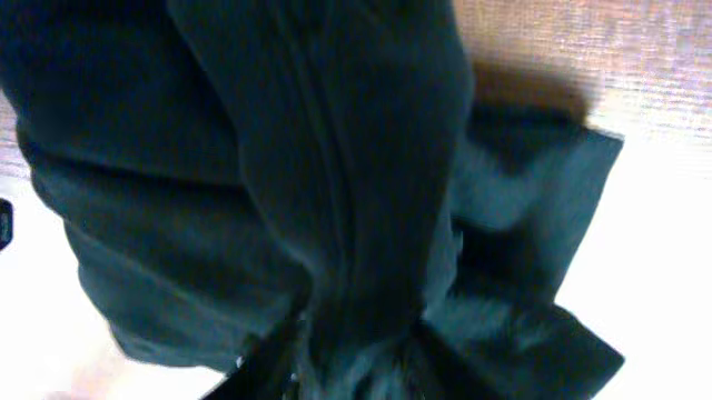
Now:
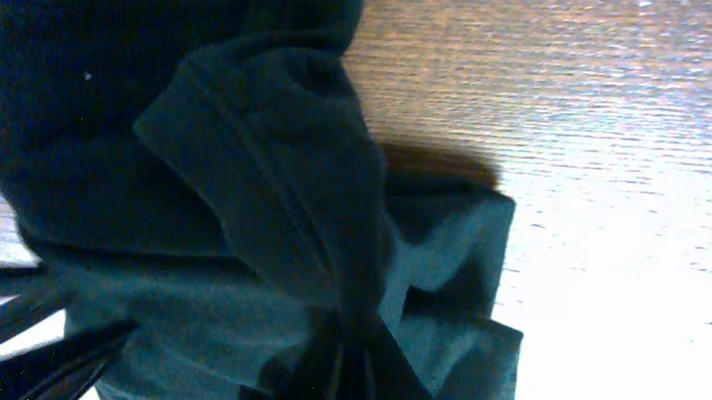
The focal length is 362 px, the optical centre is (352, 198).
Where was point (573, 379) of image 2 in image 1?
[631, 340]
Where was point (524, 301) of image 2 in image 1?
[595, 255]
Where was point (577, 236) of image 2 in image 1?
[673, 183]
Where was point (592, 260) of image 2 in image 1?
[684, 211]
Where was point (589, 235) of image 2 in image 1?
[687, 182]
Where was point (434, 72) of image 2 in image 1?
out of view
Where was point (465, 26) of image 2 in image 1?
out of view
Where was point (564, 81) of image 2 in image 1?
out of view
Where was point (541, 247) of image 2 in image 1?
[627, 194]
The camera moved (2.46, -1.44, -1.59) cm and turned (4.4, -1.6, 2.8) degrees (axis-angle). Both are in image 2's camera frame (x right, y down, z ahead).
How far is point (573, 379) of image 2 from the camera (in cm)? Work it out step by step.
In image 1: (631, 340)
Lens distortion: small
With the camera's turn undone = (631, 340) rotated by (-4.4, 1.6, -2.8) degrees = (665, 362)
Parallax in x = 665 - 573 = 92 px
Pixels from centre = 665 - 352 = 313 px
Depth = (focal length · move right - pixels from centre · move ahead) / parallax = (362 · 2.46 - 313 · (-1.59)) / 92 = (890.52 - (-497.67)) / 92 = 1388.19 / 92 = 15.1 cm
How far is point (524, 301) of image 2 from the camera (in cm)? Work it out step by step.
In image 1: (595, 255)
Lens distortion: small
With the camera's turn undone = (595, 255) rotated by (-4.4, 1.6, -2.8) degrees = (617, 273)
Parallax in x = 617 - 524 = 93 px
Pixels from centre = 617 - 352 = 265 px
Depth = (focal length · move right - pixels from centre · move ahead) / parallax = (362 · 2.46 - 265 · (-1.59)) / 93 = (890.52 - (-421.35)) / 93 = 1311.87 / 93 = 14.1 cm
